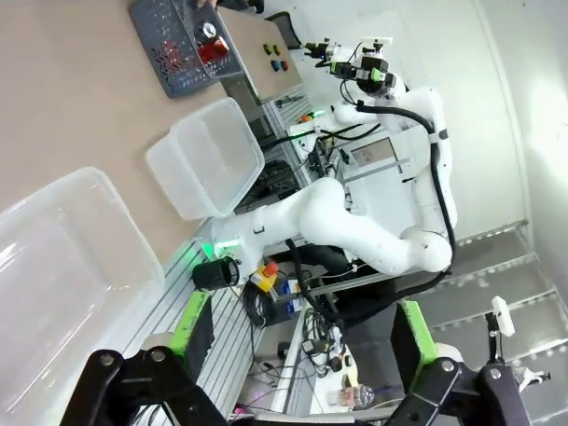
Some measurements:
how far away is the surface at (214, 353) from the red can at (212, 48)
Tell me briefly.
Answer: Estimated: 0.84 metres.
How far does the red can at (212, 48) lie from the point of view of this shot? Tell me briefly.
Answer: Around 0.85 metres.
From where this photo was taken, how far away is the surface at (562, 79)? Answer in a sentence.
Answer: I'd estimate 1.79 metres.
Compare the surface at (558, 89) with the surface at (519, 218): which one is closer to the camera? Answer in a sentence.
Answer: That's the surface at (558, 89).
